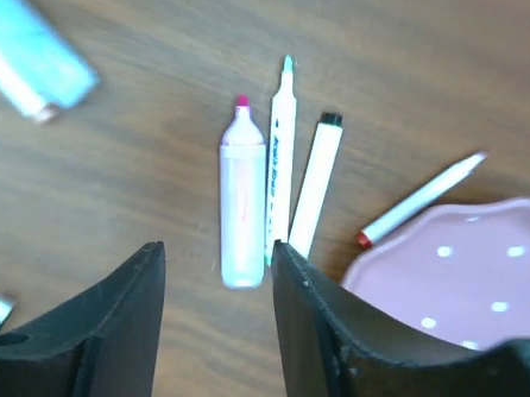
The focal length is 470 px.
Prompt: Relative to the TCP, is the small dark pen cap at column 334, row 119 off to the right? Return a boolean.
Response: True

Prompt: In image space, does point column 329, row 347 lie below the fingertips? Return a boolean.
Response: True

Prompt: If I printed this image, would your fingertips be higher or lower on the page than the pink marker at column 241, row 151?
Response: Lower

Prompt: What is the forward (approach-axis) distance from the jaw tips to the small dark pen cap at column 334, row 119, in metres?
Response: 0.11 metres

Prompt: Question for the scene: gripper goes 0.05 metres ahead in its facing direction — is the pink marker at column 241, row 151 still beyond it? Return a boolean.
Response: True

